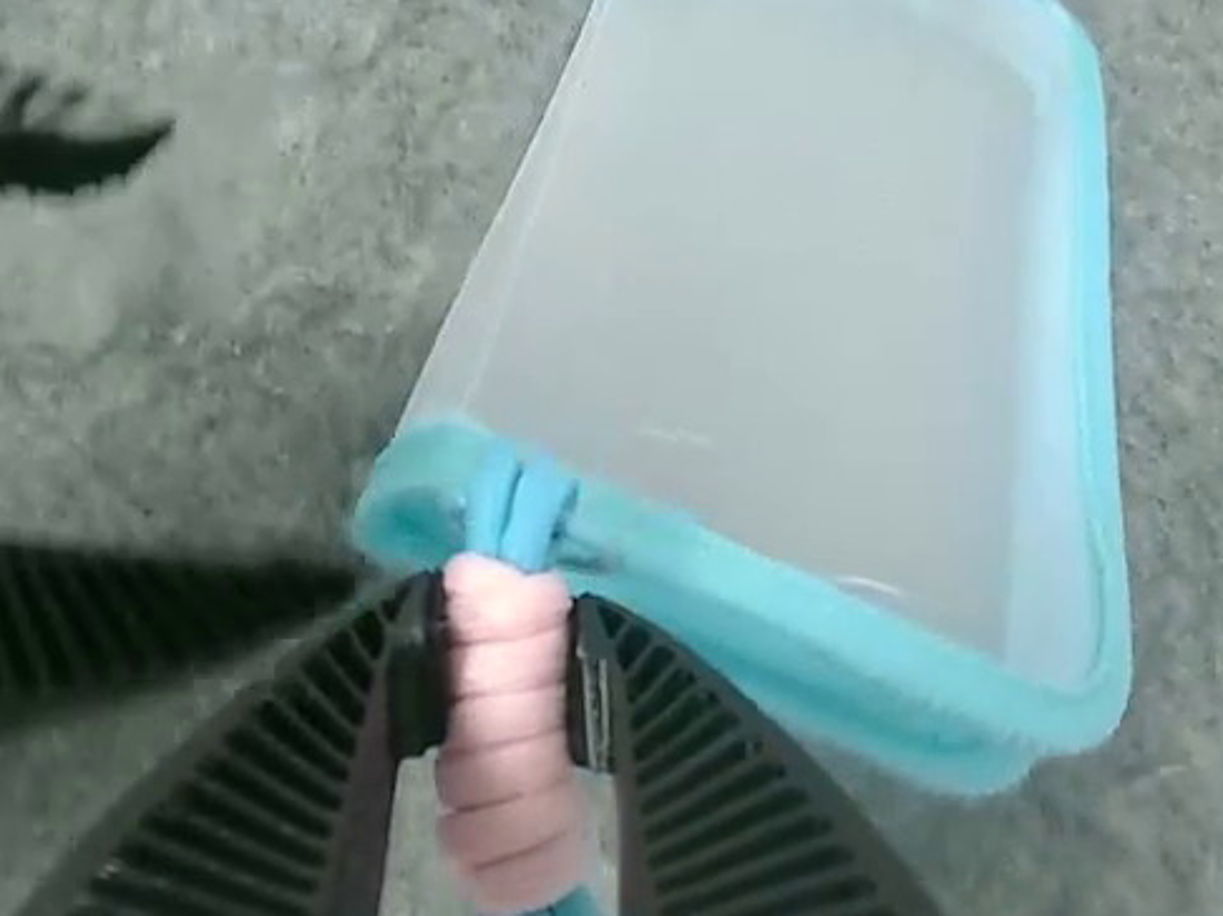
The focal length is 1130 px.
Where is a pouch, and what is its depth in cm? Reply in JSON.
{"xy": [834, 338], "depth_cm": 27.4}
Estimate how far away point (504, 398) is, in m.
0.256
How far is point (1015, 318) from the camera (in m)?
0.284
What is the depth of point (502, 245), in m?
0.265
